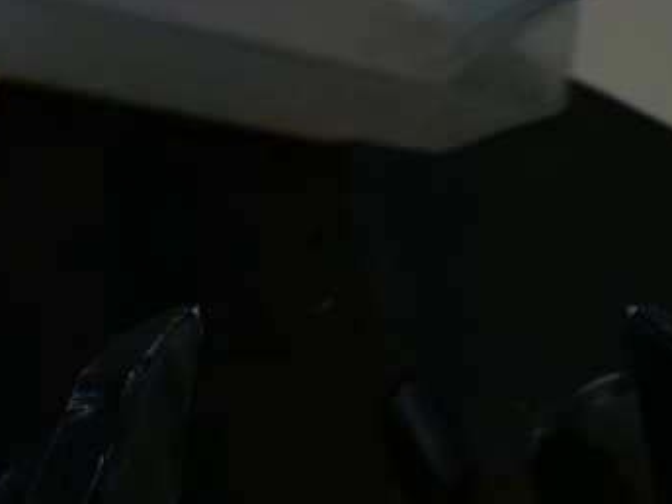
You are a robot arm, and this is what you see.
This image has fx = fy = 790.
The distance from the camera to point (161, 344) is 10 cm.
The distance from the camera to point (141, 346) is 10 cm.
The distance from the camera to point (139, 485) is 8 cm.
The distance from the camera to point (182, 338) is 10 cm.
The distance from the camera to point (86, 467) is 8 cm.
